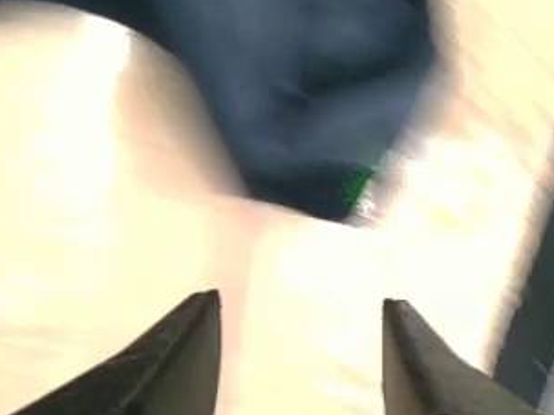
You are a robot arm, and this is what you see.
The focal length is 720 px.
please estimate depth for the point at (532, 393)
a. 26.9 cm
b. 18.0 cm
a
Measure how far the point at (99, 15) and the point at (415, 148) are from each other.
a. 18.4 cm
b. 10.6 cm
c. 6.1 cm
b
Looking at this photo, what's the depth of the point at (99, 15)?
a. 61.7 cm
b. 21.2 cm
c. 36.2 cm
b
